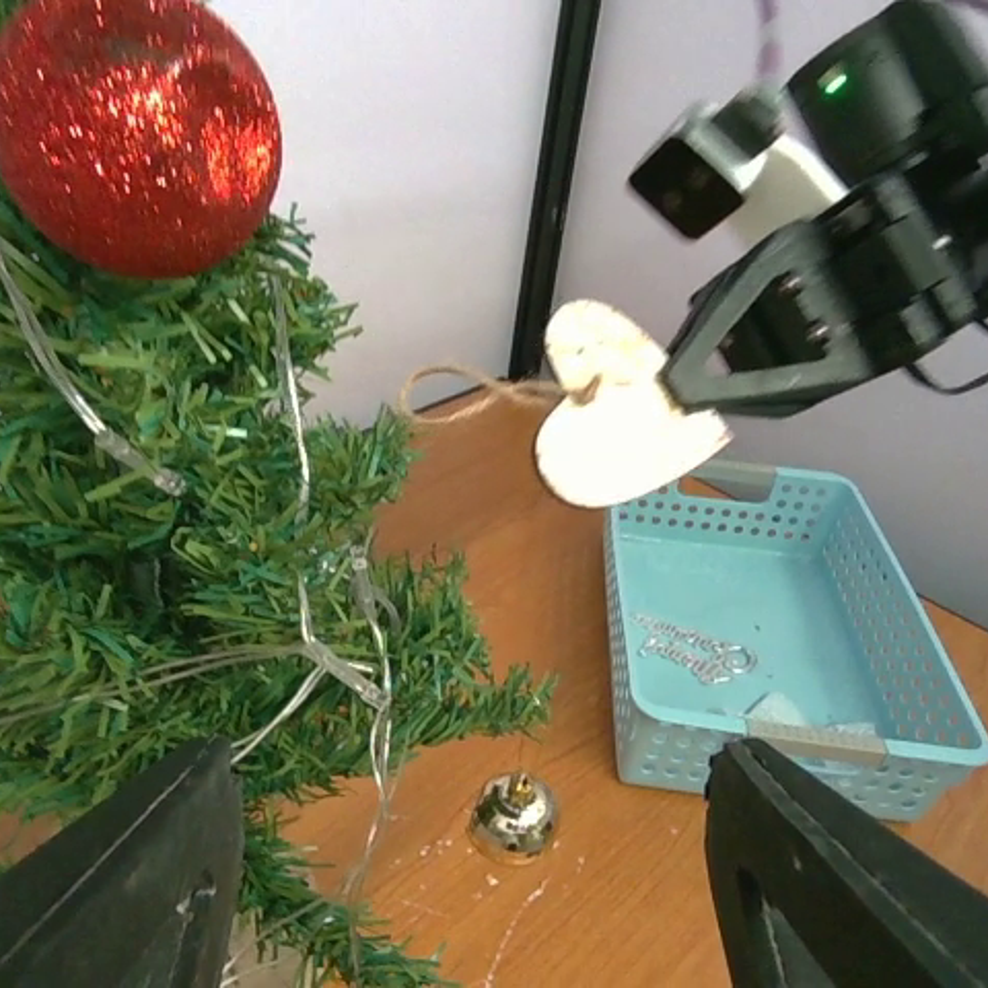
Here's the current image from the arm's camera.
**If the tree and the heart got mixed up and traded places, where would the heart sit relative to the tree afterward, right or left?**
Left

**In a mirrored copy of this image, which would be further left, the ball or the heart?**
The heart

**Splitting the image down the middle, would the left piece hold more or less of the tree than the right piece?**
More

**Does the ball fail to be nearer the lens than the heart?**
No

